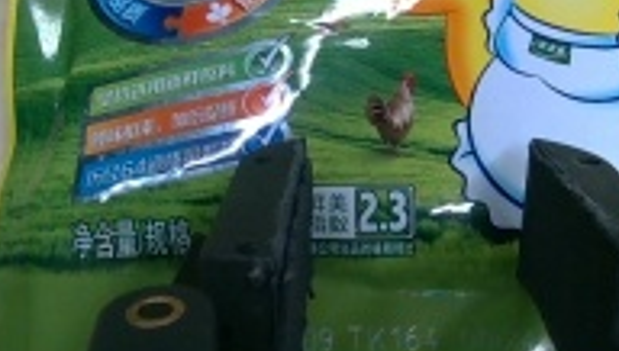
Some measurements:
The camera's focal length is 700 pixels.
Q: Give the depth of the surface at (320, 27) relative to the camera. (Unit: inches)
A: About 4.7 inches.
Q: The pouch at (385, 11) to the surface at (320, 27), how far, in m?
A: About 0.012 meters.
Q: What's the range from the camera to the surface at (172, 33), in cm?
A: About 12.4 centimeters.
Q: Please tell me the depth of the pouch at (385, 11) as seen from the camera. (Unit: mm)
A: About 120 millimeters.
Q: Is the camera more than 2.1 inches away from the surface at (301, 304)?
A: Yes.
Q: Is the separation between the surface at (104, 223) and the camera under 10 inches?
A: Yes.
